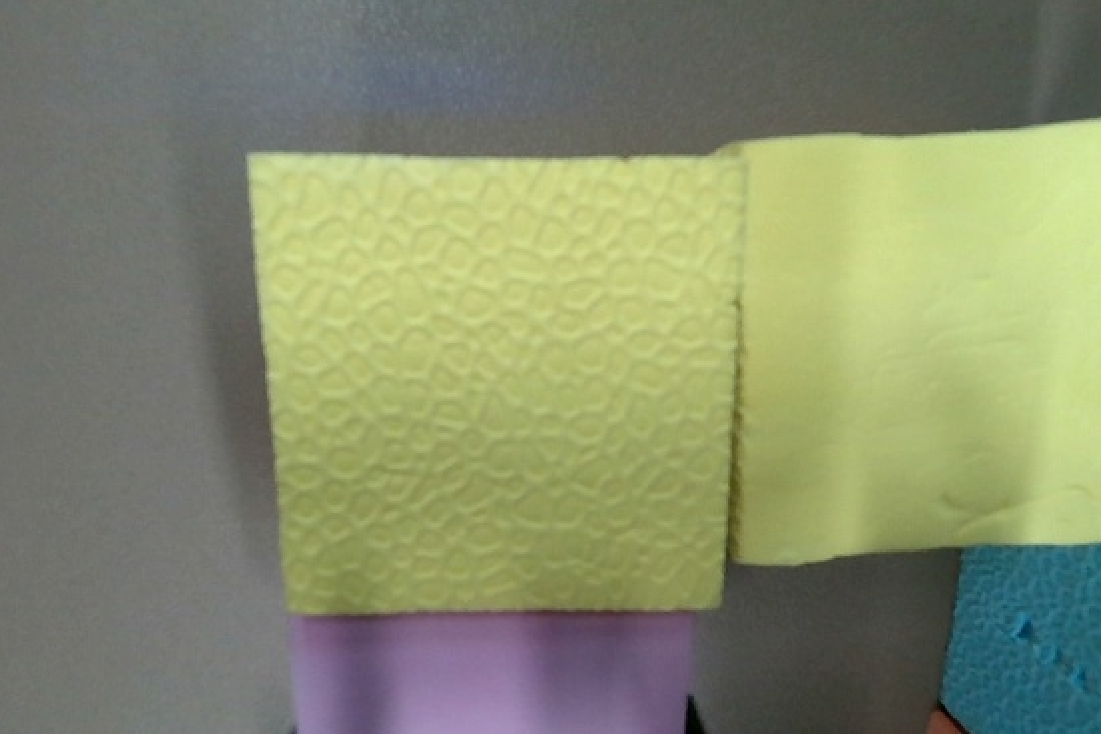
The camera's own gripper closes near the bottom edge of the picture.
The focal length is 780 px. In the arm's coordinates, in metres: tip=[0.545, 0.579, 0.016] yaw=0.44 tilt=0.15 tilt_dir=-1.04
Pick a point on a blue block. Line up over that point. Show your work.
Blue block: at (1073, 700)
Where the gripper would land: (505, 722)
Gap right in the image ≈ 0.104 m
Gap up in the image ≈ 0.019 m
Image right, in the arm's axes = (cos(yaw), sin(yaw)) = (cos(0.44), sin(0.44)) = (0.905, 0.426)
Image up, in the arm's axes = (-sin(yaw), cos(yaw)) = (-0.426, 0.905)
Move = gap right × image right + gap up × image up = 0.104 × (0.905, 0.426) + 0.019 × (-0.426, 0.905) = (0.086, 0.061) m
New position = tip + move = (0.545, 0.579) + (0.086, 0.061) = (0.631, 0.640) m
Length of the move = √(0.086² + 0.061²) = 0.105 m
Lined up before the move (within 0.02 m)? 0.105 ≥ 0.02, so no
